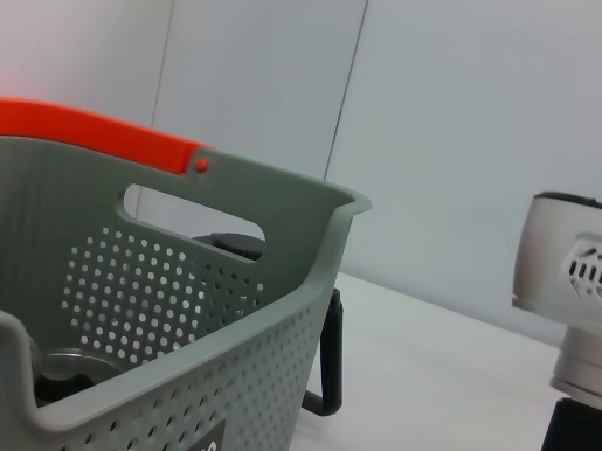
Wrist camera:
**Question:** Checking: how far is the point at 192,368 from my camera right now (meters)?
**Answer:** 0.229

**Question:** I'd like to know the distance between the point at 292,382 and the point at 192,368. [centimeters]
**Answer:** 13.6

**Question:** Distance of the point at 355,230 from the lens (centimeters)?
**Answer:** 93.1

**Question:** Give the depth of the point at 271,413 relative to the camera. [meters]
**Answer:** 0.336

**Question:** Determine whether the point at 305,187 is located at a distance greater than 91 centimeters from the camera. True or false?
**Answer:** false

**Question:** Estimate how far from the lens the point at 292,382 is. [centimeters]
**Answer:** 35.8

